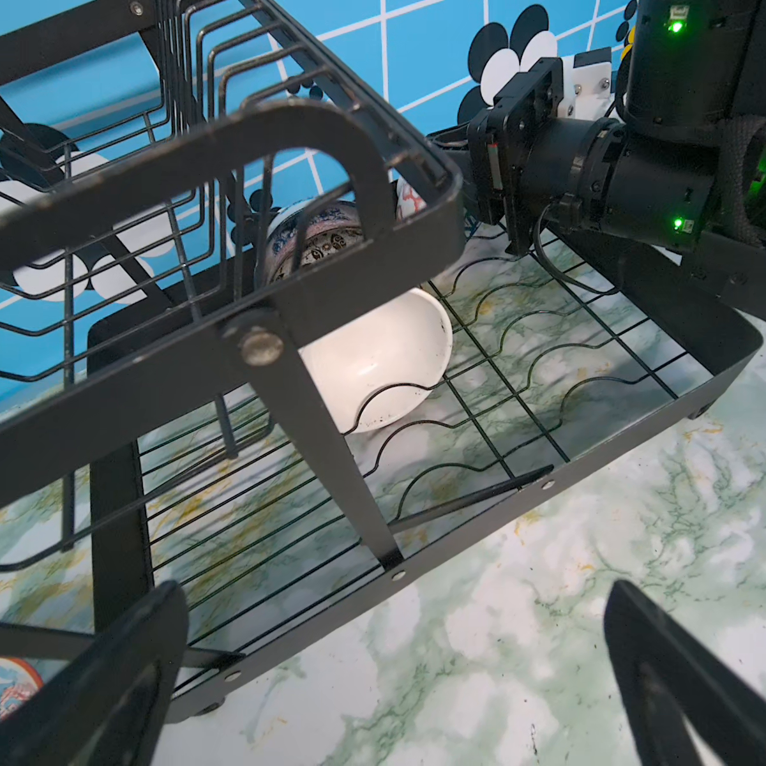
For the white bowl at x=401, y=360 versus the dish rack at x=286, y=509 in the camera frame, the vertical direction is up.
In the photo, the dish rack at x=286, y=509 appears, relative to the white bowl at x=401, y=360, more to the left.
